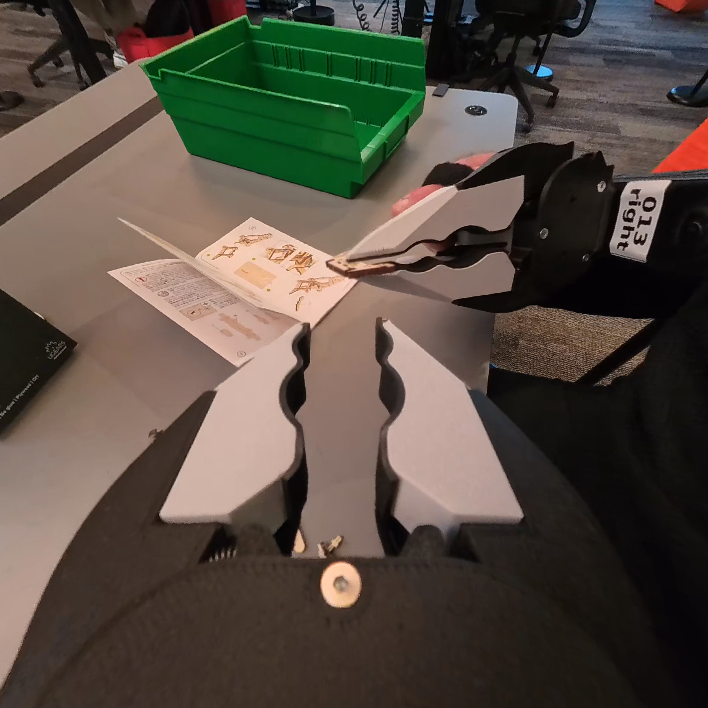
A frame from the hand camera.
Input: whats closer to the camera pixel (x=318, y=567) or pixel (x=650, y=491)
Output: Pixel (x=318, y=567).
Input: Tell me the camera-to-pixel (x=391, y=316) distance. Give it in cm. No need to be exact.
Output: 31 centimeters.
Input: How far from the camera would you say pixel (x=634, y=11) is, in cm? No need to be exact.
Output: 309 centimeters.
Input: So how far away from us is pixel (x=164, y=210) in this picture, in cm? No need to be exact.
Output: 40 centimeters.
